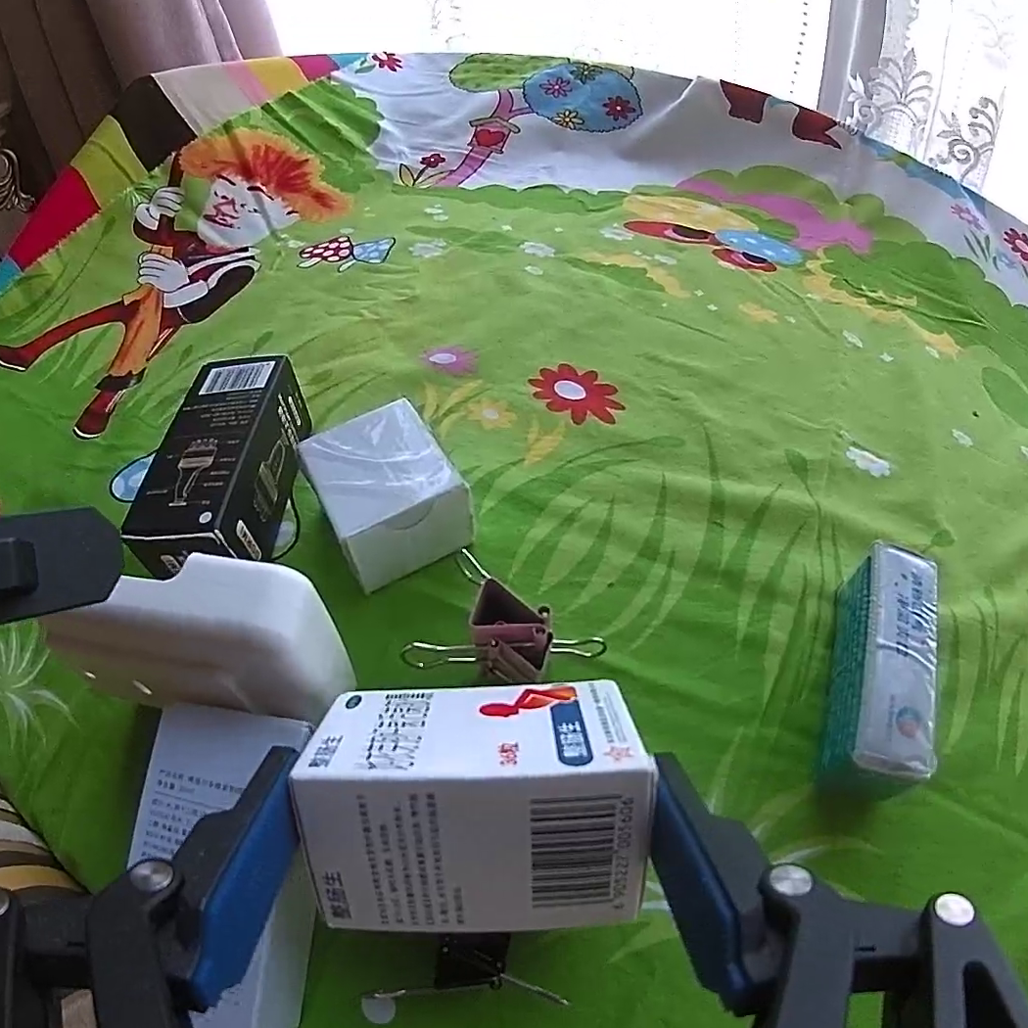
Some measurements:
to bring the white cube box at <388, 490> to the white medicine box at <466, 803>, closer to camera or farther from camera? closer
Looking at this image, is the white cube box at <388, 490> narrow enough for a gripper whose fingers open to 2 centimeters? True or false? false
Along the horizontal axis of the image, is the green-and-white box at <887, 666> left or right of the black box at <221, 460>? right
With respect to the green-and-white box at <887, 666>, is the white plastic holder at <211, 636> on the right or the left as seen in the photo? left
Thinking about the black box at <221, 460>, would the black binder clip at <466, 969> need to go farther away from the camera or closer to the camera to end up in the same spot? farther
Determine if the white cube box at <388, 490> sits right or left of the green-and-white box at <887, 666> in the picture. left
